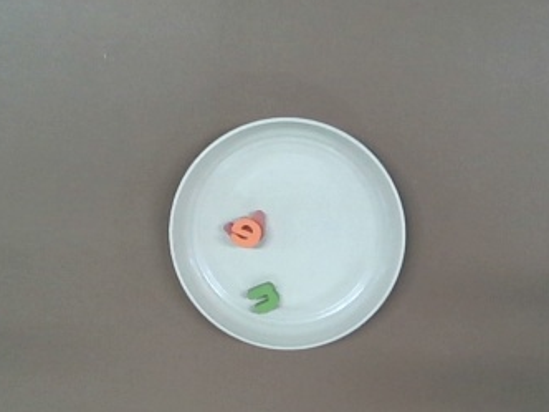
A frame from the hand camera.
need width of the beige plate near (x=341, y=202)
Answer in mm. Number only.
199
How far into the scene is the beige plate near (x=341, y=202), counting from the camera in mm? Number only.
549
